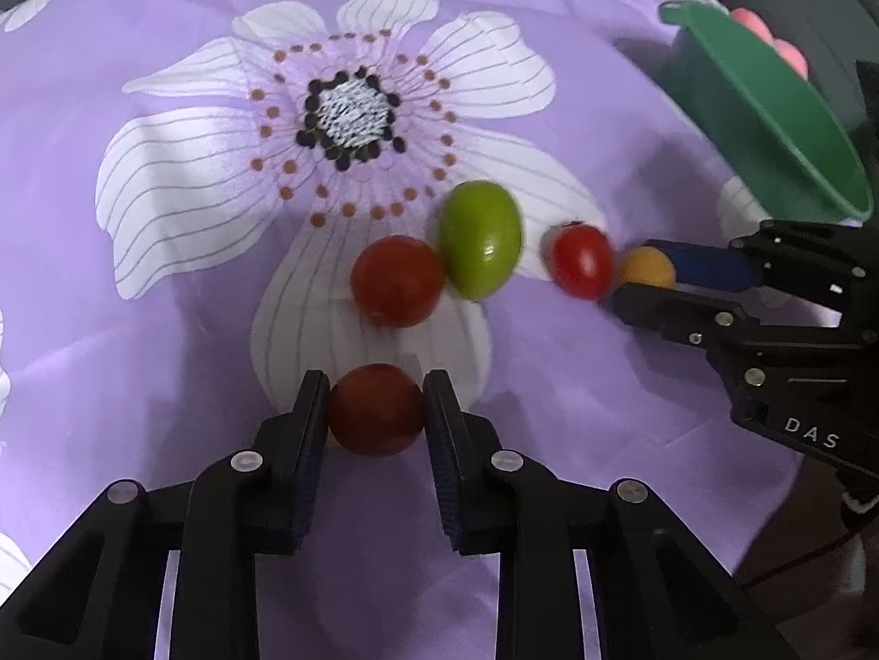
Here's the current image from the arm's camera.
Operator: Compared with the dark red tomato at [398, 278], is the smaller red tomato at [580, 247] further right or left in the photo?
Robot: Right
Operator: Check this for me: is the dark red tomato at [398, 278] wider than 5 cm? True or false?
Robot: False
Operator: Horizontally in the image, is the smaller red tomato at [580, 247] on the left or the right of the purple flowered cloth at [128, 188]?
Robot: Right
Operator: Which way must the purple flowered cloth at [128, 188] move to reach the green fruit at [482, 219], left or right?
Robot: Right
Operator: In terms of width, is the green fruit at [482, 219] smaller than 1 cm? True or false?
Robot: False
